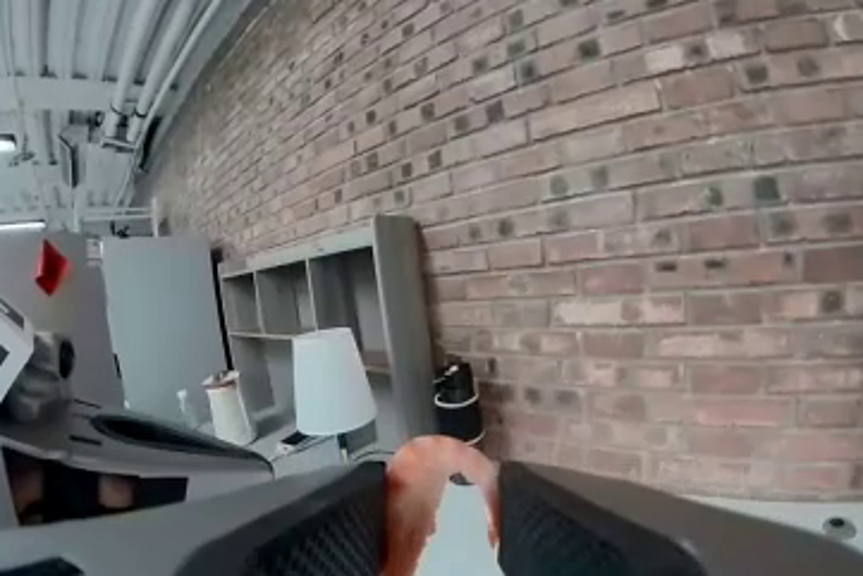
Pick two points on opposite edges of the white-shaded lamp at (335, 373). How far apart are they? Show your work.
Physical span: about 18.6 cm
Edges: (335, 328), (335, 433)
Span in pixels = 433 - 328 = 105 px
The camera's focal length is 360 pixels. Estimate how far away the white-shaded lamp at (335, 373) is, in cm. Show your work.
Depth = focal length * physical span / span in pixels = 360 * 18.6 / 105 = 63.8 cm
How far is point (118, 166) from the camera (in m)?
2.493
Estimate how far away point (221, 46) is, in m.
1.464
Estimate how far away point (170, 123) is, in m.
2.093
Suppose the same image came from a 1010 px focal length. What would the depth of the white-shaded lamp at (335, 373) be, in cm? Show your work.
Depth = focal length * physical span / span in pixels = 1010 * 18.6 / 105 = 178.9 cm
